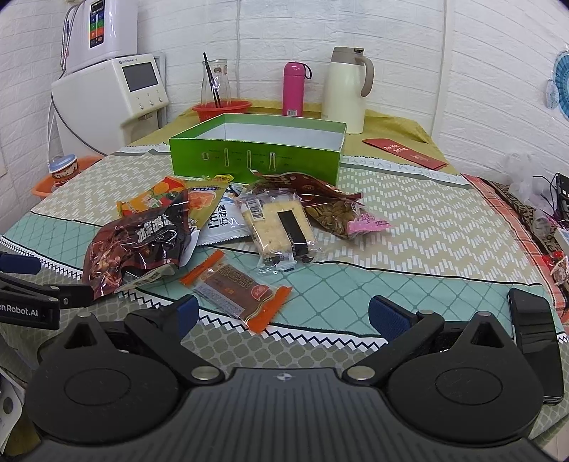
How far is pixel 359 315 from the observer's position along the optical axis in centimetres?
21.2

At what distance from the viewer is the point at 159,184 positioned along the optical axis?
0.323 m

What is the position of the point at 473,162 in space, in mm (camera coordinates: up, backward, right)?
(252, -770, 691)

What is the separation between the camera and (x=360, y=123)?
708mm

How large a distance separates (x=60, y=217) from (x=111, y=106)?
0.531 metres

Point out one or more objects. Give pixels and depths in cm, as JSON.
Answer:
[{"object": "open green cardboard box", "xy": [256, 160], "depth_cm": 37.6}, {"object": "patterned tablecloth", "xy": [427, 227], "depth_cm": 32.0}]

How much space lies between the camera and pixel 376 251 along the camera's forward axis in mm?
284

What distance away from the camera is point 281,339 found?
0.636 ft

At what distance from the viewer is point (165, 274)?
219 mm

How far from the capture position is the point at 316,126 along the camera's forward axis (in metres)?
0.520

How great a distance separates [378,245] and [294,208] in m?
0.106

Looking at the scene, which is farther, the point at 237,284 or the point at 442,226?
the point at 442,226

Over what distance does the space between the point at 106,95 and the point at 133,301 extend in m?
0.776

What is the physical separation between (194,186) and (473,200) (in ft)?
1.563

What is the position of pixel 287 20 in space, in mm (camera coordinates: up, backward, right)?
(665, -639, 7)

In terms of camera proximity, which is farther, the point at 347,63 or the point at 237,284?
the point at 347,63

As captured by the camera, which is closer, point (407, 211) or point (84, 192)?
point (407, 211)

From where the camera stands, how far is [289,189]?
295mm
